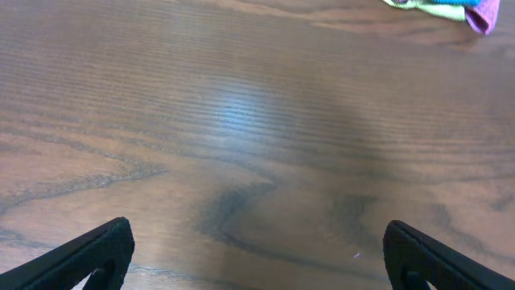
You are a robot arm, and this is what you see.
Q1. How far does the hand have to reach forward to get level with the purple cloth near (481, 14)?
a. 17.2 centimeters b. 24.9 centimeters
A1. b.

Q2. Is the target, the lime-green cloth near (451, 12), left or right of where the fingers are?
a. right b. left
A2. a.

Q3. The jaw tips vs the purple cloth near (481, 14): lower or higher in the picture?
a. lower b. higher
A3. a.

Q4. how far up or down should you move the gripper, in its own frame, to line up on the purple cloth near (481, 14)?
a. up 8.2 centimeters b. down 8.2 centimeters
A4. a.

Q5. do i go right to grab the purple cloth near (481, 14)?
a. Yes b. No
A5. a.

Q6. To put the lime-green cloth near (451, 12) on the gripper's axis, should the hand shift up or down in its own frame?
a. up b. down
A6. a.

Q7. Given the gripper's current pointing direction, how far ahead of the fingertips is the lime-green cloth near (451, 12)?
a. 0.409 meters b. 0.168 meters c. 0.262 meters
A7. c.

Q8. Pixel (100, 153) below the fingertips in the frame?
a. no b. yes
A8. a.

